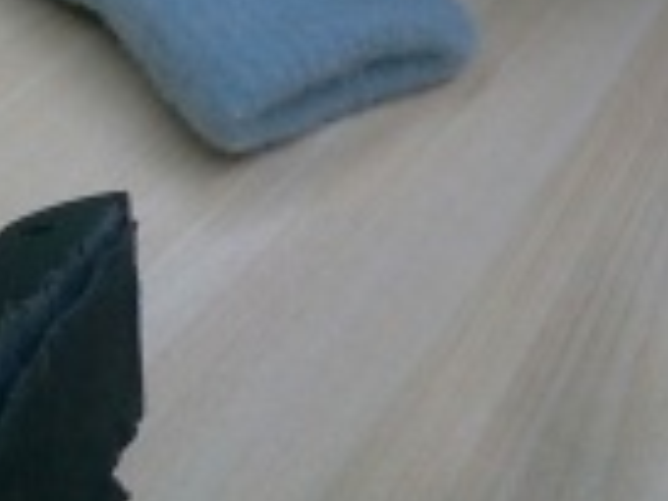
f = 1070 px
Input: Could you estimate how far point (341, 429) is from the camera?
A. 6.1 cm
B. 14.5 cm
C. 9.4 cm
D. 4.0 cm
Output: B.
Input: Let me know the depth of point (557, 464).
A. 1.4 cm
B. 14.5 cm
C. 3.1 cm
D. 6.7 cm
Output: B.
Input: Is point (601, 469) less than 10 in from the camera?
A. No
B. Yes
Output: B.
